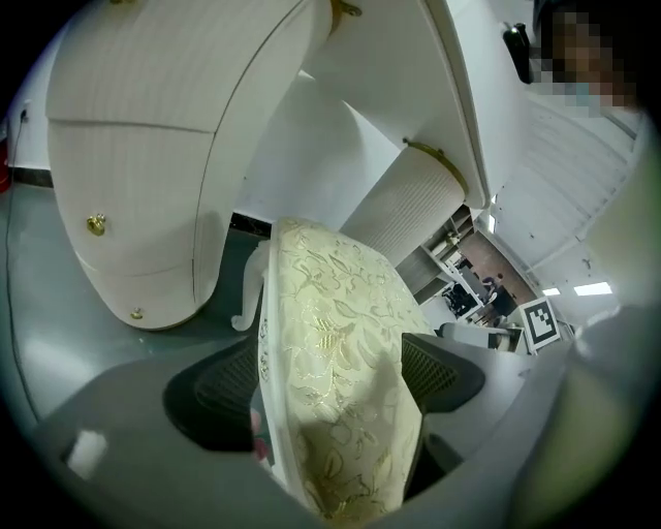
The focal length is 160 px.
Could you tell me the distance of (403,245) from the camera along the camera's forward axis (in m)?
0.511

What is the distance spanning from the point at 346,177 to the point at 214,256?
678mm

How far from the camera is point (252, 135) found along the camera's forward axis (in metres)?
0.200

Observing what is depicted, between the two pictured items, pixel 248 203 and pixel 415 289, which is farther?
pixel 415 289

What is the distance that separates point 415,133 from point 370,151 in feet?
1.099

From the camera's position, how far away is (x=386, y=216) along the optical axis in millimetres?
478

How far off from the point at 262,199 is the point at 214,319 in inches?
21.55

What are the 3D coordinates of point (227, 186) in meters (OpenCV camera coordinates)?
(-0.180, -0.133, 0.228)

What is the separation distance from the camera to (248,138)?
0.196 metres

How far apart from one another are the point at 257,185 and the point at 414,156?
2.045ft

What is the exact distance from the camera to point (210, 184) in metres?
0.182

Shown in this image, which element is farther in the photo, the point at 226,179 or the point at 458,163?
the point at 458,163

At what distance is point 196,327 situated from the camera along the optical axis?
347 mm

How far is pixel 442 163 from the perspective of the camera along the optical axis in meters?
0.349

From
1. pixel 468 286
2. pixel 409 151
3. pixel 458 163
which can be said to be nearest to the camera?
pixel 458 163

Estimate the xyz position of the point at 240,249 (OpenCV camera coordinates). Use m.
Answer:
(-0.414, -0.059, 0.656)

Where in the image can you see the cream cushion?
(331, 342)

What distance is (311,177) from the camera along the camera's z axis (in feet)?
2.204
